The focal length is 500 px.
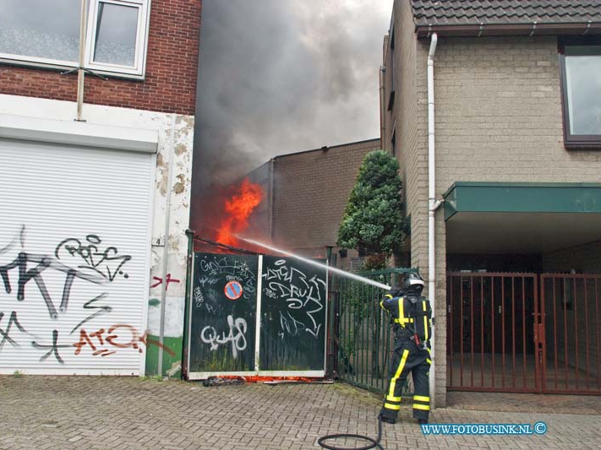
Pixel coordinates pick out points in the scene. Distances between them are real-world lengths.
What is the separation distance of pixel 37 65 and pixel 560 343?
436 inches

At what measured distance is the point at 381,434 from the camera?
17.0ft

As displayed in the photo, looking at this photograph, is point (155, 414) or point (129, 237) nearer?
point (155, 414)

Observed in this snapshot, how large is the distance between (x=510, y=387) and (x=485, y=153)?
11.4ft

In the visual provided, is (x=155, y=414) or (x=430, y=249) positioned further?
(x=430, y=249)

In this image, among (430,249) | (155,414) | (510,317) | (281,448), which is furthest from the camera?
(510,317)

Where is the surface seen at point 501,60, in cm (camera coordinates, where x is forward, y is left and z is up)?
(726, -286, 235)

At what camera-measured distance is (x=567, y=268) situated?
995 cm

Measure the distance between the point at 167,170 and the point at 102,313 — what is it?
7.87 feet

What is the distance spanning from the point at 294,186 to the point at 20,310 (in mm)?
12521

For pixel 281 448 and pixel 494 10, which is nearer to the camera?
pixel 281 448

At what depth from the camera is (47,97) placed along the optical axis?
758 cm

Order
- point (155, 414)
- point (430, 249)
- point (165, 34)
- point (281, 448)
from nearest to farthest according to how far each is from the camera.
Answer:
point (281, 448)
point (155, 414)
point (430, 249)
point (165, 34)

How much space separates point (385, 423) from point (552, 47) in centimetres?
569

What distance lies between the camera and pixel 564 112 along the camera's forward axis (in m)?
7.12

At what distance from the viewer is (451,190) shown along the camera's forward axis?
6.48 m

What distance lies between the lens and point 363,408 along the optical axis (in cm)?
632

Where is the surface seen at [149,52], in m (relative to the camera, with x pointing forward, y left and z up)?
(7.99, 2.42, 2.76)

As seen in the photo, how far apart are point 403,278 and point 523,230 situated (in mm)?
2282

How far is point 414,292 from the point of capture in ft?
19.6

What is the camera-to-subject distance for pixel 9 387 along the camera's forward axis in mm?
6472

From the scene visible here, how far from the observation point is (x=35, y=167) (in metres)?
7.47

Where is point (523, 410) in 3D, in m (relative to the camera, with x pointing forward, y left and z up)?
(6.48, -2.83, -2.36)
